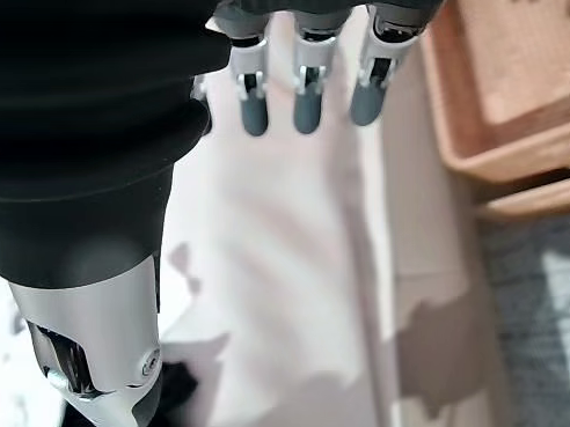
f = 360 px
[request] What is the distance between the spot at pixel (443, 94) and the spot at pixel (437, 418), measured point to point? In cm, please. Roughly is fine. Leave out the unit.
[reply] 37
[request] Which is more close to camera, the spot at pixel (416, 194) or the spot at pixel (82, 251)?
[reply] spot at pixel (82, 251)
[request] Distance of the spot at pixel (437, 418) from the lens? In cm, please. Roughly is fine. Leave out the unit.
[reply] 37
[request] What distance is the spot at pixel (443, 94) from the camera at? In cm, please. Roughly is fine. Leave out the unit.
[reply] 48
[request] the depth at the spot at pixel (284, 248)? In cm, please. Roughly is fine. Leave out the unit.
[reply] 36
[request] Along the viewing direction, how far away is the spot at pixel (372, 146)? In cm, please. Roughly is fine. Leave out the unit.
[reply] 47
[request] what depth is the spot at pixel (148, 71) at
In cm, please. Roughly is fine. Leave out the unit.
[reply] 5
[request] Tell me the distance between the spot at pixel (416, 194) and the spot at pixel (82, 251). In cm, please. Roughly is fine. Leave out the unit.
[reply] 42
